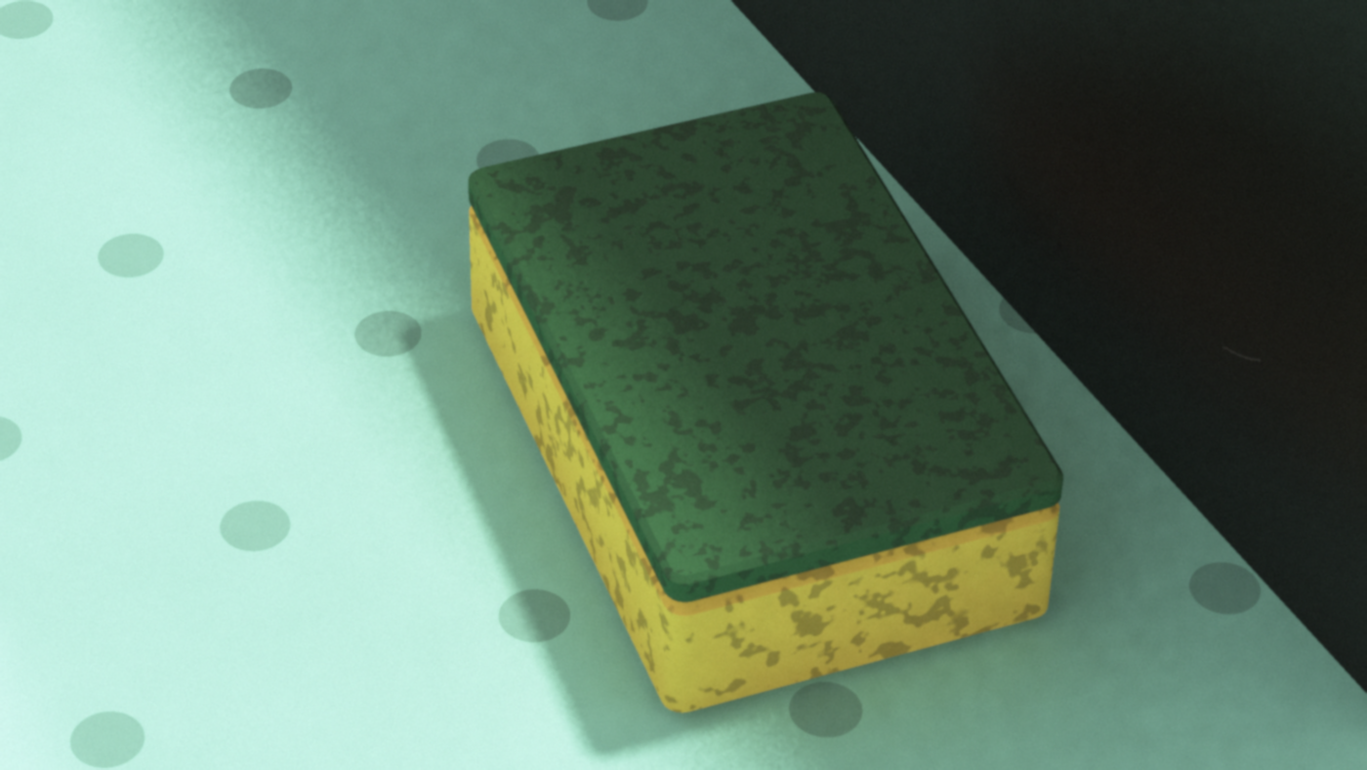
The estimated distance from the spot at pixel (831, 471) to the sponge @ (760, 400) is two centimetres.
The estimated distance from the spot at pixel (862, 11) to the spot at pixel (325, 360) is eleven centimetres.
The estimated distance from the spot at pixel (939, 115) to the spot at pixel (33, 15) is eighteen centimetres.
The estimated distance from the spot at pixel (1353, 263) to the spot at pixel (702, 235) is twelve centimetres.
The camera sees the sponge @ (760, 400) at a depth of sixty-one centimetres.
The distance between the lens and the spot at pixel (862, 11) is sixty-nine centimetres.
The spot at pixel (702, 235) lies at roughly sixty-four centimetres from the camera.
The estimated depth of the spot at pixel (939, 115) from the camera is sixty-eight centimetres.
